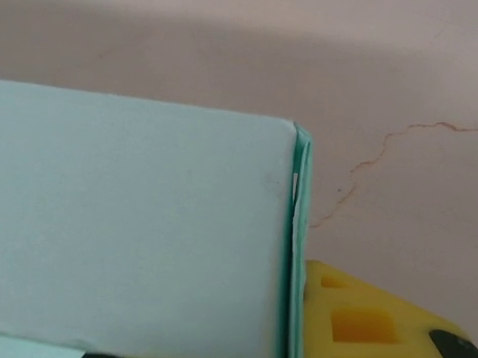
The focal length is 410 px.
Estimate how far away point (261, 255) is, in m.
0.063
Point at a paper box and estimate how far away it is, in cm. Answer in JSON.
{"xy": [121, 227], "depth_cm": 6.5}
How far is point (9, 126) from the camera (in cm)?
7.5
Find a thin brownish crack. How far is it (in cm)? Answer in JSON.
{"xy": [365, 165], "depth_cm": 16.9}
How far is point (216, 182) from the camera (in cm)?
6.8
